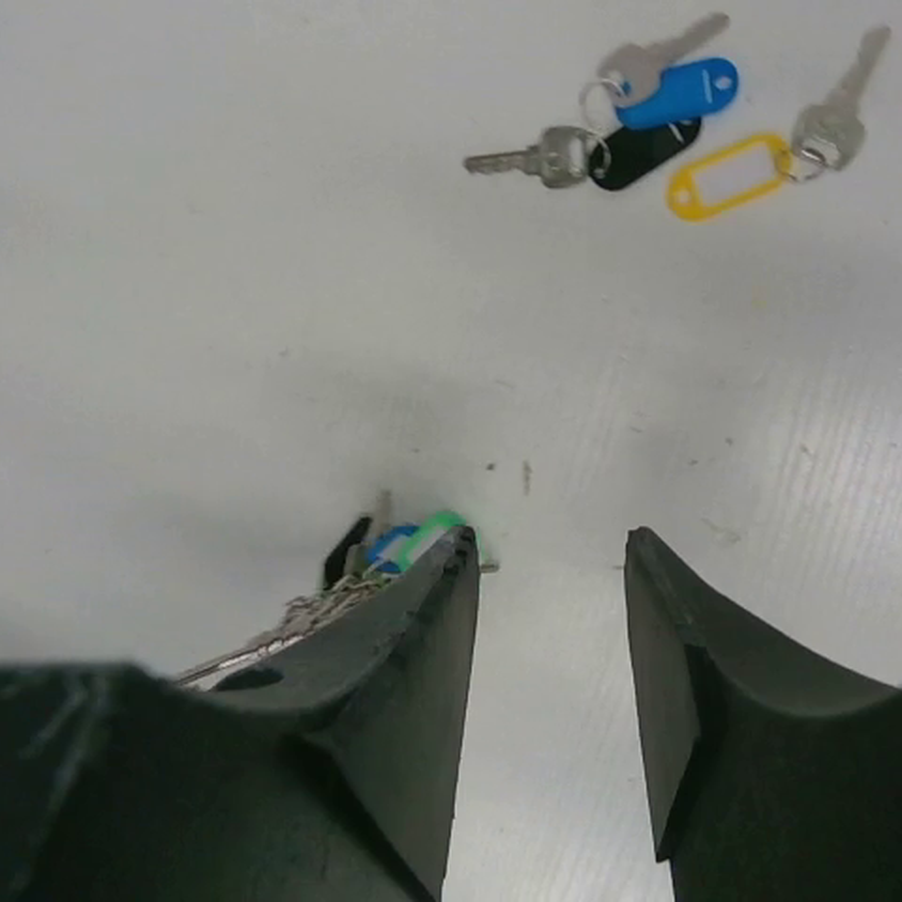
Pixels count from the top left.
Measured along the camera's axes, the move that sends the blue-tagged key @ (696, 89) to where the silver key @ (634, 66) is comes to 0.9 in left, 0.5 in up and 0.2 in forward.
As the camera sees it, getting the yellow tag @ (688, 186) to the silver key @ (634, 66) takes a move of 0.9 in left, 1.8 in up and 0.1 in back.
